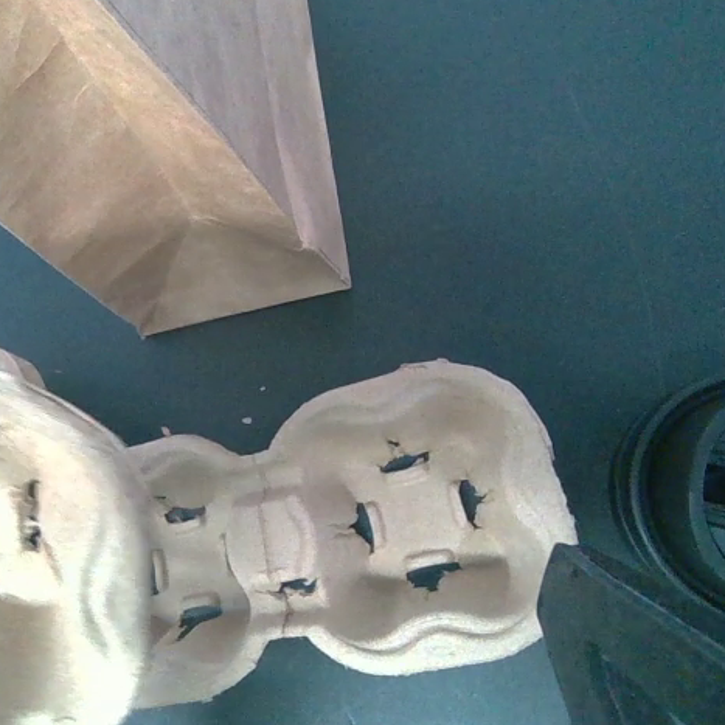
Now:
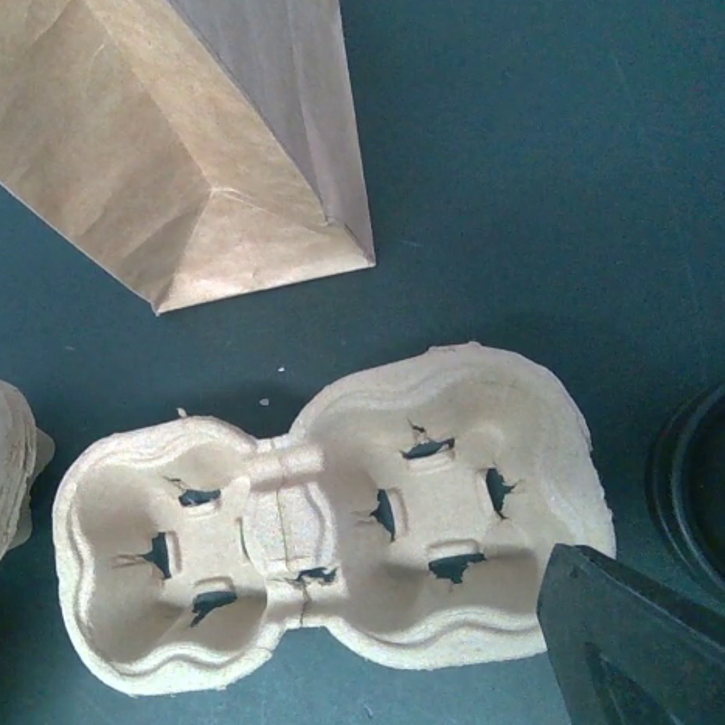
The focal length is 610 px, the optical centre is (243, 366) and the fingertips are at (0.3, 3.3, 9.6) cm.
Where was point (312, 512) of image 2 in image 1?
[293, 526]
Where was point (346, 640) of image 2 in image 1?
[327, 648]
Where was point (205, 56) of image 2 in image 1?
[180, 98]
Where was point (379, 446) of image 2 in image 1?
[357, 460]
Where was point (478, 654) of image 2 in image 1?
[452, 658]
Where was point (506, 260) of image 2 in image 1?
[475, 279]
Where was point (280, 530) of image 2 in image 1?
[262, 543]
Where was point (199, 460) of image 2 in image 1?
[184, 477]
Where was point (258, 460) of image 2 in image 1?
[240, 476]
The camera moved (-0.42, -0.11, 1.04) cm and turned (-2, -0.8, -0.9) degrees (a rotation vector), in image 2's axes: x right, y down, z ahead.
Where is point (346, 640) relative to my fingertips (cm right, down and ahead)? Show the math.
In image 1: (327, 648)
Lens distortion: small
Without the rotation = (327, 648) rotated by (2, 0.8, 0.9) degrees = (330, 624)
Parallax in x = 330 − 346 = -16 px
Pixels from centre = 330 − 243 = 87 px
Depth = (focal length × move right − pixels from centre × move ahead) / parallax = (610 × (-0.42) − 87 × 1.04) / (-16) = (-256.2 − 90.48) / (-16) = -346.68 / (-16) = 21.7 cm
Right of the camera = (x − centre x) × depth / focal length = (346 − 243) × 21.7 / 610 = 3.7 cm
Down from the camera = (y − centre y) × depth / focal length = (640 − 366) × 21.7 / 610 = 9.7 cm
From the fingertips = (right, down, depth) − fingertips = (3.7, 9.7, 21.7) − (0.3, 3.3, 9.6) = (3.4, 6.4, 12.1) cm
Between the fingers? no
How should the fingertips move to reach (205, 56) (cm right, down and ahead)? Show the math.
In image 1: (180, 98)
Lens distortion: small
Without the rotation = (180, 98) rotated by (2, 0.8, 0.9) degrees = (192, 72)
Parallax in y = 72 − 56 = 16 px
Pixels from centre = 72 − 366 = -294 px
Depth = (focal length × move down − pixels from centre × move ahead) / parallax = (610 × (-0.11) − (-294) × 1.04) / 16 = (-67.1 − (-305.76)) / 16 = 238.66 / 16 = 14.9 cm
Right of the camera = (x − centre x) × depth / focal length = (205 − 243) × 14.9 / 610 = -0.9 cm
Down from the camera = (y − centre y) × depth / focal length = (56 − 366) × 14.9 / 610 = -7.6 cm
From the fingertips = (right, down, depth) − fingertips = (-0.9, -7.6, 14.9) − (0.3, 3.3, 9.6) = (-1.2, -10.9, 5.3) cm
Between the fingers? no
